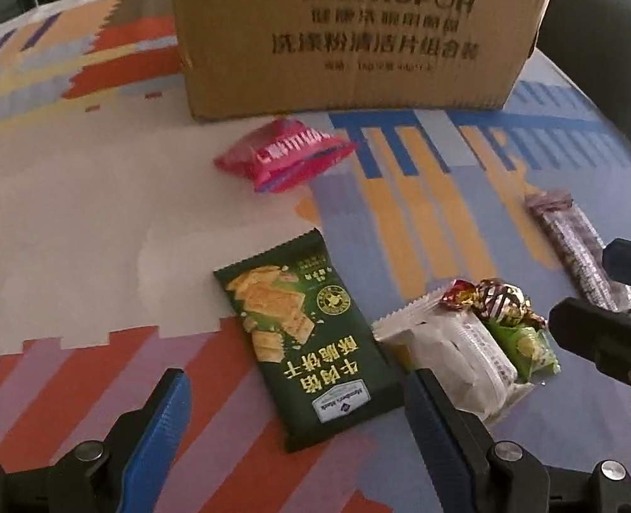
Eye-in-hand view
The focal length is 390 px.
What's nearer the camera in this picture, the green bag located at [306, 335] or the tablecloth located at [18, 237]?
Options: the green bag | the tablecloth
the green bag
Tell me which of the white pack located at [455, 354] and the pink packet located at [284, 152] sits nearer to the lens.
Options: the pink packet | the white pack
the white pack
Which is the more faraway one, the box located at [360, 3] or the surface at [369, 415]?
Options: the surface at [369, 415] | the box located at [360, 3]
the box located at [360, 3]
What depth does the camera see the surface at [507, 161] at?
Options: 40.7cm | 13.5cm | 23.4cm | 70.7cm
23.4cm
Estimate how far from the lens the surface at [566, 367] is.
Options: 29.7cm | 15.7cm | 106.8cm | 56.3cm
15.7cm
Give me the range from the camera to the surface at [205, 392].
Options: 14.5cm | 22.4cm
14.5cm
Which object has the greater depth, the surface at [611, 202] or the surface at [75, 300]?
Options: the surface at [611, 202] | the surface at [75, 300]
the surface at [611, 202]
